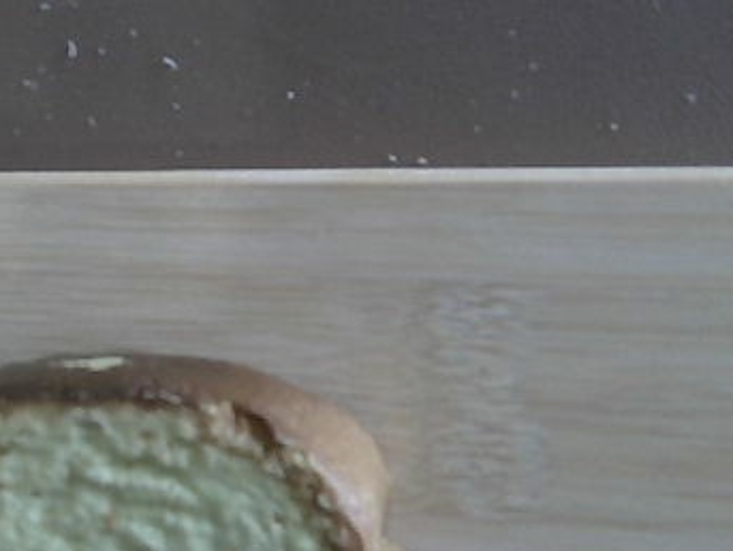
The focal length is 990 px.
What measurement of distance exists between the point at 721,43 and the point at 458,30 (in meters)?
0.042

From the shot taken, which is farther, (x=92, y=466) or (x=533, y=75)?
(x=533, y=75)

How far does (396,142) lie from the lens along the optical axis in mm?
172

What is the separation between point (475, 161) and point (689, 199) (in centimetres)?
3.6

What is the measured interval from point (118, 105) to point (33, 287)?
1.45 inches

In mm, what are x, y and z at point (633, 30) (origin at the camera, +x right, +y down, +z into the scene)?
(43, -40, 165)

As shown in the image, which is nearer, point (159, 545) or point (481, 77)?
point (159, 545)

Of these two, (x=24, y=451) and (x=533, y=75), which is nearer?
(x=24, y=451)

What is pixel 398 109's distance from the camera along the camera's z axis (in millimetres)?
171

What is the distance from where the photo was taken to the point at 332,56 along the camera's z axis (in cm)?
17.1

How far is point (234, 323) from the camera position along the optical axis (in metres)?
0.163

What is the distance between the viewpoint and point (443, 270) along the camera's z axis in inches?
6.23

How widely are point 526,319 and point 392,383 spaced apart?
24mm

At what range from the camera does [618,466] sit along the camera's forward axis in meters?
0.160

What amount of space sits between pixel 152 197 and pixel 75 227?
0.015m

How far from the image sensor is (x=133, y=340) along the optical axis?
16.6 centimetres

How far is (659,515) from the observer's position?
0.160 metres

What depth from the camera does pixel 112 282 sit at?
16.5cm

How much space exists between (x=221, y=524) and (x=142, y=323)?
0.038 m

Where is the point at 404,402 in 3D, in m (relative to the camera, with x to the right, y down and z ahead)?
(0.006, 0.021, 0.162)

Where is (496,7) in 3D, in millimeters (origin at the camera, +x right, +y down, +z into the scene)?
(22, -45, 167)
